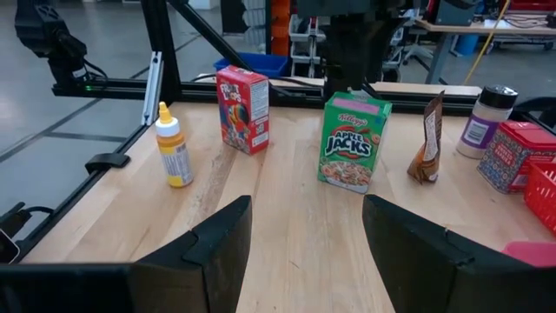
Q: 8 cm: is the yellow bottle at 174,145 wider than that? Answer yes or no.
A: No
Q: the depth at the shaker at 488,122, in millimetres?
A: Somewhere near 421 mm.
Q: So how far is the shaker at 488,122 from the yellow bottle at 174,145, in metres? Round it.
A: It comes to 0.46 m.
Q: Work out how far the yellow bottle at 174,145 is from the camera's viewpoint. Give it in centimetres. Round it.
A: I'd estimate 35 cm.
